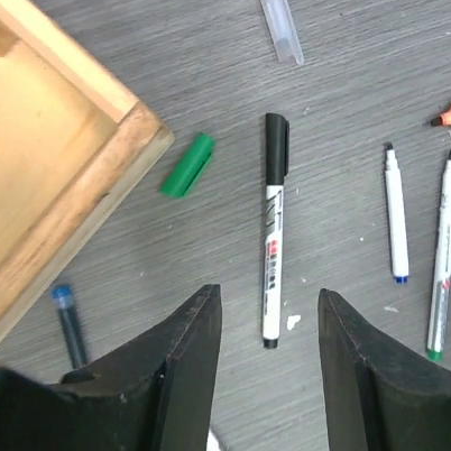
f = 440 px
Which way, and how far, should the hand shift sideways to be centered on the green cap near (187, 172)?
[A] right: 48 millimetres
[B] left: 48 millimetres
B
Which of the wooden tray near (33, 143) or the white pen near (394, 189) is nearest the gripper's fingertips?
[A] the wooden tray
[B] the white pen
B
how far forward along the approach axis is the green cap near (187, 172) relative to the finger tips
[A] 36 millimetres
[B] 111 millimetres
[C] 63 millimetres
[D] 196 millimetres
B
